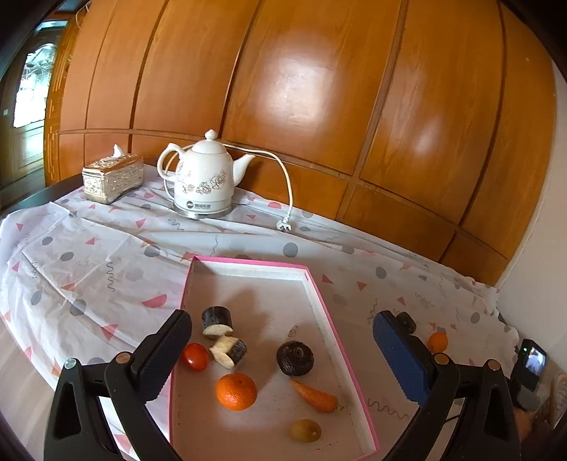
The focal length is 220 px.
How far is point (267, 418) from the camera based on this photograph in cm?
16.6

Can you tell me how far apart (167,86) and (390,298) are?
83.1 centimetres

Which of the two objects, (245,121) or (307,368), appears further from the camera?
(245,121)

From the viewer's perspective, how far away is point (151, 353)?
0.066 metres

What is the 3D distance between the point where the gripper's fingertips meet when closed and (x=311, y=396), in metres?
0.136

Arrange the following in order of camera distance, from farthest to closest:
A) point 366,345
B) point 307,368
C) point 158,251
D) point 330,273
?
point 330,273 > point 158,251 > point 366,345 > point 307,368

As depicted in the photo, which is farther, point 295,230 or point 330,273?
point 295,230

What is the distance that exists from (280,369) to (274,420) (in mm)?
63

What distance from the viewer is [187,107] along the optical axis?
496mm

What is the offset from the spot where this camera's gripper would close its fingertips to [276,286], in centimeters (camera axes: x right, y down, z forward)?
(-0.8, 2.7, 20.8)

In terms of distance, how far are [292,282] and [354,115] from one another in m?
0.422

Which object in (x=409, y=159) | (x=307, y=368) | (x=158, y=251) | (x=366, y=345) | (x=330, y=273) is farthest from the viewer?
(x=409, y=159)

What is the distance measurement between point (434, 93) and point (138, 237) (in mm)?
765

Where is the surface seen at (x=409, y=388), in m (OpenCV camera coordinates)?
(0.050, 0.055, 0.061)

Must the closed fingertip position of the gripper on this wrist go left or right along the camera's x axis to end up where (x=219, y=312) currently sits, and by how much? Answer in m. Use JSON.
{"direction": "left", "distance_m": 0.068}

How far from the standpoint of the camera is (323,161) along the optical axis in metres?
0.517

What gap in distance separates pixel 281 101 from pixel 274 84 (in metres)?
0.053

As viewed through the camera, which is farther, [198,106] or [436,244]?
[436,244]

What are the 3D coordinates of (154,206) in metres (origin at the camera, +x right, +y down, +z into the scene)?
(-0.309, -0.099, 0.459)

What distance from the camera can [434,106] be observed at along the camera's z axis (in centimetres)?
37.1

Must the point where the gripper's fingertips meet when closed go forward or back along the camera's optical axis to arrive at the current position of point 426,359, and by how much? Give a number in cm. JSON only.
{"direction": "back", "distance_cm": 6.9}

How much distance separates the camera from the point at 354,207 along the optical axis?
1.836ft

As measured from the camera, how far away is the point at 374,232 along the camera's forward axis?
581mm

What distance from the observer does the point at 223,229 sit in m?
0.427

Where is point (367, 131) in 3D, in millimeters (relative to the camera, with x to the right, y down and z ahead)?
(211, -287, 455)

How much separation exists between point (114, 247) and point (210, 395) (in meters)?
0.302

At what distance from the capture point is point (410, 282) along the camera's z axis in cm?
46.0
